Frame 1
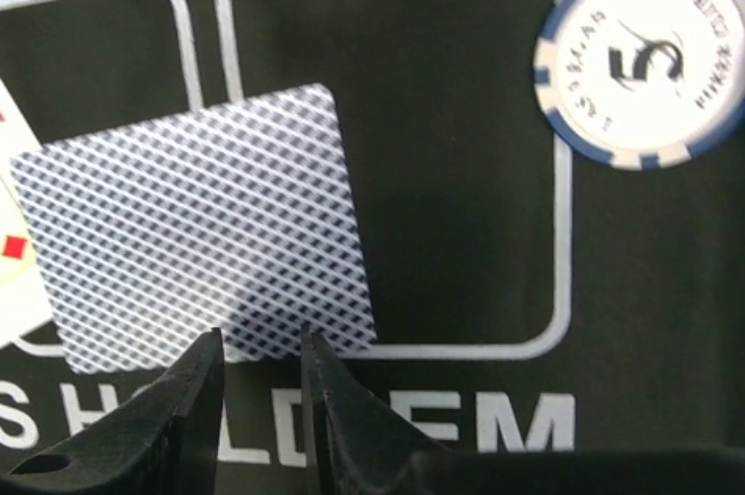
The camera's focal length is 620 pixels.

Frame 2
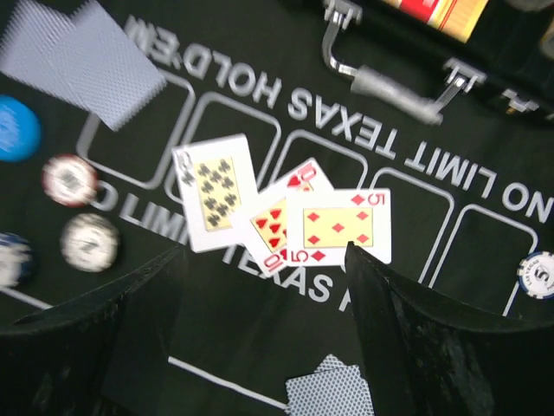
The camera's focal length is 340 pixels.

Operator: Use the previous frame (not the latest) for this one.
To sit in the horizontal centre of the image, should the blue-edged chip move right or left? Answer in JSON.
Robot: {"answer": "left"}
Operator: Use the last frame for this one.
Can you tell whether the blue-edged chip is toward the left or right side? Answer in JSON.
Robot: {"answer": "left"}
